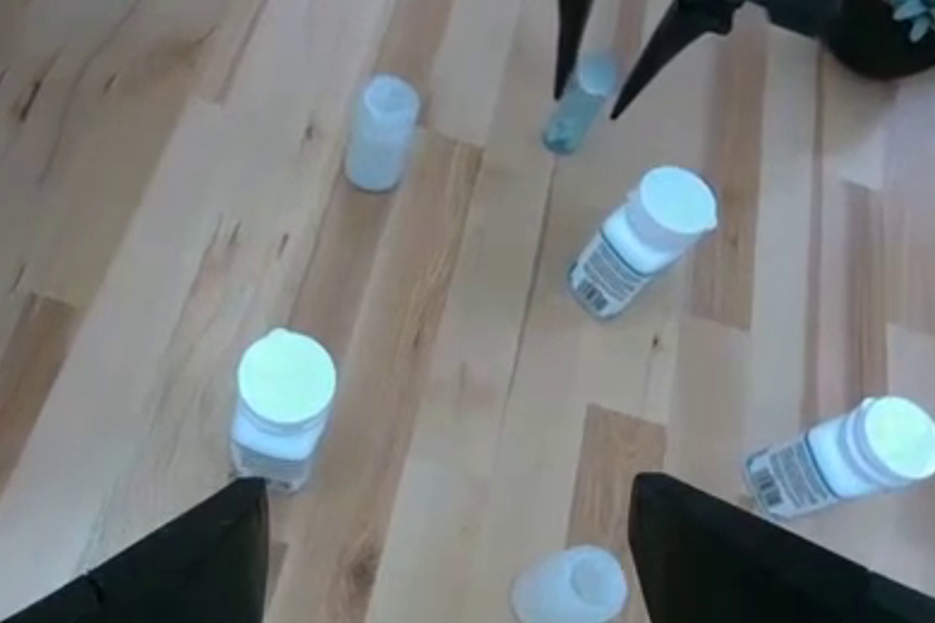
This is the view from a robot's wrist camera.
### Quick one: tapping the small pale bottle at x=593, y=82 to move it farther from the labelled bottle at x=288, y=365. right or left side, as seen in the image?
left

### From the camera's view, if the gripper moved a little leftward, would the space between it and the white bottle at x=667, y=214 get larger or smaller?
larger

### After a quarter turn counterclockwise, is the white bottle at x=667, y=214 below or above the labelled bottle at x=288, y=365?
above

